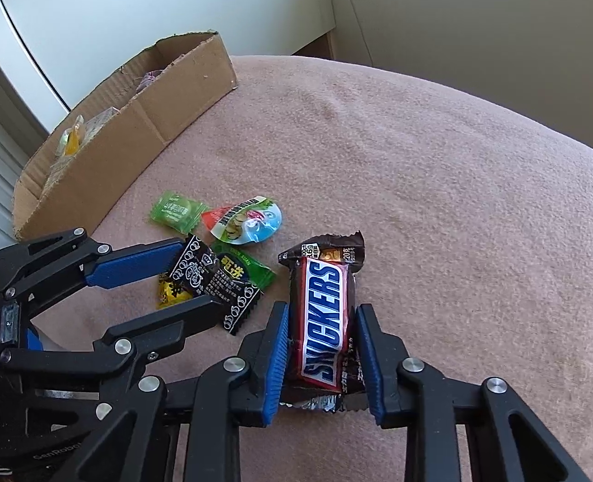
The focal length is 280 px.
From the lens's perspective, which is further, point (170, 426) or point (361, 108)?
point (361, 108)

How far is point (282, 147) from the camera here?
0.19 metres

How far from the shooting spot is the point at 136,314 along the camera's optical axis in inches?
5.86

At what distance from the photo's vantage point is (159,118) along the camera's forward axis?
0.20 m

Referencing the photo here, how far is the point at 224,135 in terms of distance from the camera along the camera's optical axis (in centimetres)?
21.1

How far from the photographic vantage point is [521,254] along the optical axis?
0.371 ft

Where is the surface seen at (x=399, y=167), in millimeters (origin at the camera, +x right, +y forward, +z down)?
(60, 156, -44)

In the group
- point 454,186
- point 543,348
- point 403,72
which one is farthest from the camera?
point 403,72

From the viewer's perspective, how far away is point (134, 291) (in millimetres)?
157

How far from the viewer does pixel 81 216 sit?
0.18 meters

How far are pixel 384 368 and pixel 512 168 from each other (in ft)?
0.50

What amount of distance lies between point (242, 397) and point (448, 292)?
10.0 cm

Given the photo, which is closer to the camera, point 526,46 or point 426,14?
point 526,46

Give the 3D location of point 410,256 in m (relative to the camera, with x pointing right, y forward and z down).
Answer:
(0.055, 0.130, 0.008)

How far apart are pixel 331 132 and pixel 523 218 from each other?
135mm

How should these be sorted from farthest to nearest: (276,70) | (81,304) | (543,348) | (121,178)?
1. (276,70)
2. (121,178)
3. (81,304)
4. (543,348)

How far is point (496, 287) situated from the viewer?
0.362 ft

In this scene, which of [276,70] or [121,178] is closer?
[121,178]

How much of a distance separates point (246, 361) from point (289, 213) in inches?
3.72

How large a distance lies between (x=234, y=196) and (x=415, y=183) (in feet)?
0.36

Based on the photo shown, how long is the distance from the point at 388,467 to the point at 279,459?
0.05 m

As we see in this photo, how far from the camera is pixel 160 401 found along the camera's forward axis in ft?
0.20

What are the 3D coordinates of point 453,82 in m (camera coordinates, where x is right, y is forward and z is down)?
(0.337, 0.482, -0.352)
